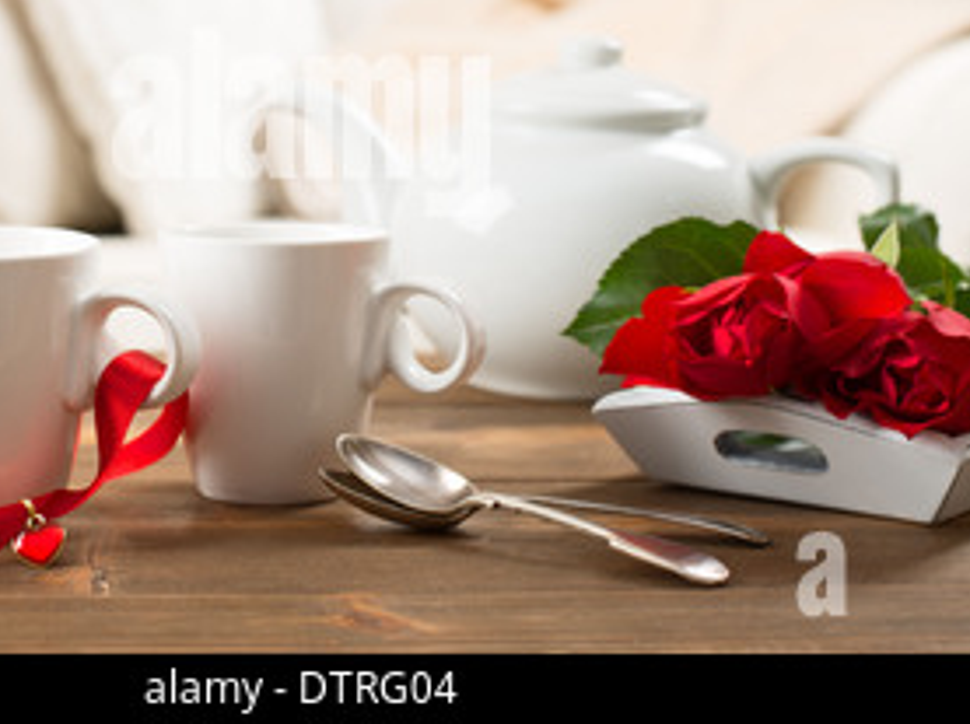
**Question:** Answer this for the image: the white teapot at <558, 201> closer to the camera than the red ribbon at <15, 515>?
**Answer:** Nope.

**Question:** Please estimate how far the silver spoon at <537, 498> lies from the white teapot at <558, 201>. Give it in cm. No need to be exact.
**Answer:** 19 centimeters.

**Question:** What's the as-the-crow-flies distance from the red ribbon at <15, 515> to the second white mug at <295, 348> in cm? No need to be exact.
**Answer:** 11 centimeters.

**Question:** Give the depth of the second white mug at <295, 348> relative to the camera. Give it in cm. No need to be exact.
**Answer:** 86 centimeters.

